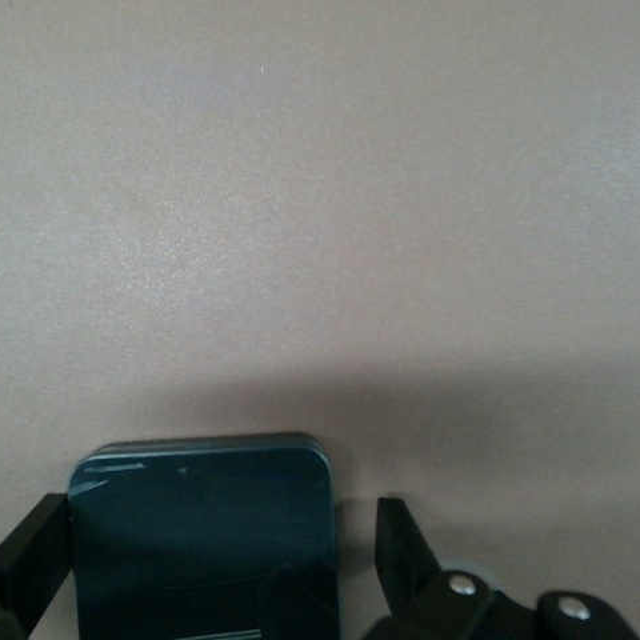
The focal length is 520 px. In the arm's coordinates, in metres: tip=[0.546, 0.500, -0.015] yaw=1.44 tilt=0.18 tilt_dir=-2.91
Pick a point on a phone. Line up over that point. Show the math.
Phone: pixel (206, 542)
Spot straight below the gripper: (229, 509)
Gap right in the picture: about -0.003 m
Gap up in the picture: about -0.001 m
Picture right, in the arm's axes = (cos(yaw), sin(yaw)) = (cos(1.44), sin(1.44)) = (0.130, 0.991)
Picture up, in the arm's axes = (-sin(yaw), cos(yaw)) = (-0.991, 0.130)
Move = gap right * picture right + gap up * picture up = -0.003 * (0.130, 0.991) + (-0.001) * (-0.991, 0.130) = (0.001, -0.003) m
Goal = tip + move = (0.546, 0.500) + (0.001, -0.003) = (0.547, 0.497) m
Length of the move = sqrt(0.001^2 + (-0.003)^2) = 0.003 m
Lined up before the move (within 0.02 m)? 0.003 < 0.02, so yes
